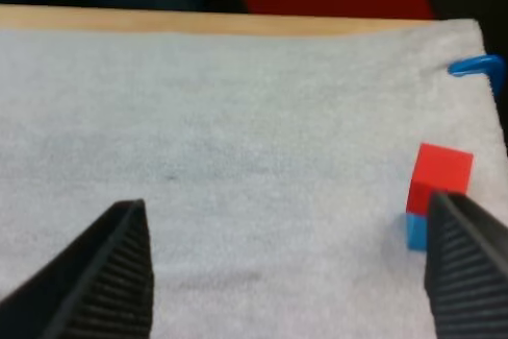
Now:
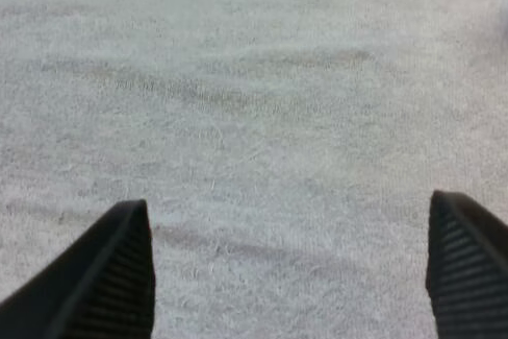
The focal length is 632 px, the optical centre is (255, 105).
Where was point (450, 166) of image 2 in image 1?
out of view
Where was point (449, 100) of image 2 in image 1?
[335, 331]
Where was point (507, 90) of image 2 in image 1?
[386, 318]
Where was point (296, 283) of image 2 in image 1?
out of view
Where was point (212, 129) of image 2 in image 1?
out of view
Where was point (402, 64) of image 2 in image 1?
[292, 286]
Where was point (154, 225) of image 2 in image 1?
out of view
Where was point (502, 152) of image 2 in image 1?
out of view
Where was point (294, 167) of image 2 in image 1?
out of view
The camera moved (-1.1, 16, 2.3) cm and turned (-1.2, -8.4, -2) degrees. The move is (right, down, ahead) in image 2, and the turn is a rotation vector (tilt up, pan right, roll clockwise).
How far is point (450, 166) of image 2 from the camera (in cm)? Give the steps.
Match in image 1: out of view, so can't triangulate
Estimated depth ~ 39.3 cm
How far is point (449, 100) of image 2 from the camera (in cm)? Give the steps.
Match in image 1: (335, 331)
Lens distortion: small
Corrected for the turn = (335, 331) rotated by (1.2, 8.4, 2) degrees = (423, 327)
Disparity in y = 327 - 100 = 227 px
Pixels from centre = 327 - 105 = 222 px
Depth = (focal length * move down - pixels from centre * move ahead) / disparity = (632 * 16 - 222 * 2.3) / 227 = (10112 - 510.6) / 227 = 9601.4 / 227 = 42.3 cm
